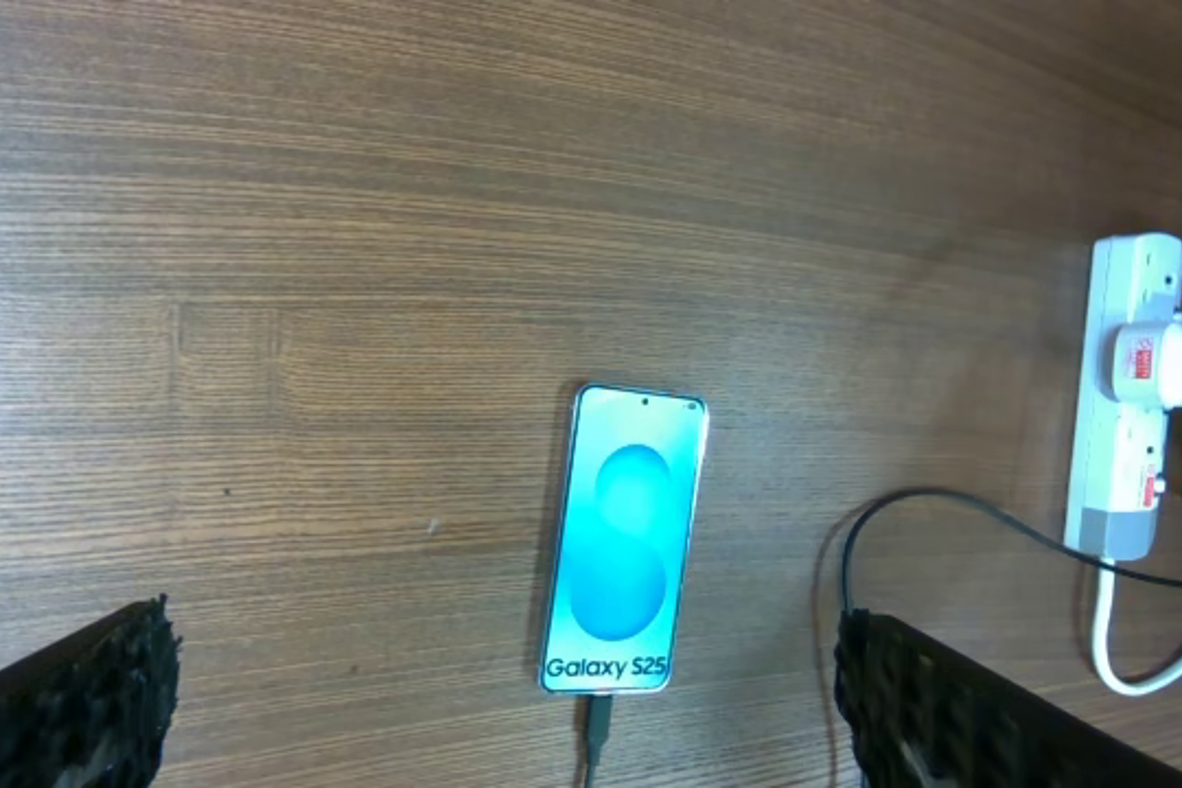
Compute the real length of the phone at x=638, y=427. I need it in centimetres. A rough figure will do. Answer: Approx. 15 cm
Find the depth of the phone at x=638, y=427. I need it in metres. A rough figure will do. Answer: Approx. 0.34 m
